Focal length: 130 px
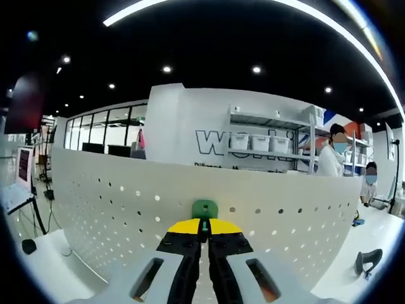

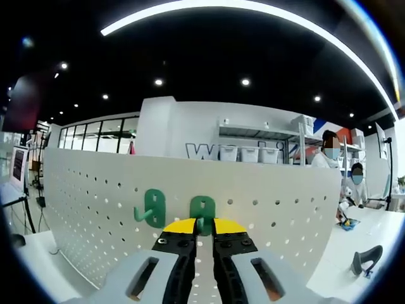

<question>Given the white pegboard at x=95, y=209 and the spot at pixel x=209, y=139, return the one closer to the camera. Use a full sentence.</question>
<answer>Between the spot at pixel x=209, y=139 and the white pegboard at x=95, y=209, the nearer to the camera turns out to be the white pegboard at x=95, y=209.</answer>
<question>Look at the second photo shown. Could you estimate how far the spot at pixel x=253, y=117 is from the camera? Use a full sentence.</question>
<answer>The z-distance from the camera to the spot at pixel x=253, y=117 is 2.59 meters.</answer>
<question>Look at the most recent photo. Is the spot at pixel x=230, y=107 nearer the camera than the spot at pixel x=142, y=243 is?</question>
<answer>no</answer>
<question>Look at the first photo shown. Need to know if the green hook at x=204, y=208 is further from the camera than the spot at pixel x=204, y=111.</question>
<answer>no</answer>
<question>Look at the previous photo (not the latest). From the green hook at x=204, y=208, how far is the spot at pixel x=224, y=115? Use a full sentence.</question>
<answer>Measured in 3D, the distance from the green hook at x=204, y=208 to the spot at pixel x=224, y=115 is 2.56 meters.</answer>
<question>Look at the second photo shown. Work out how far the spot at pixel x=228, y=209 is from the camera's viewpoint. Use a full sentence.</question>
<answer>The z-distance from the camera to the spot at pixel x=228, y=209 is 0.12 meters.</answer>
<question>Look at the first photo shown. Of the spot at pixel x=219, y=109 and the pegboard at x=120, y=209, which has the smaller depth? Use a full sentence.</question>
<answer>Looking at the spot at pixel x=219, y=109 and the pegboard at x=120, y=209, what sits nearer the lens is the pegboard at x=120, y=209.</answer>
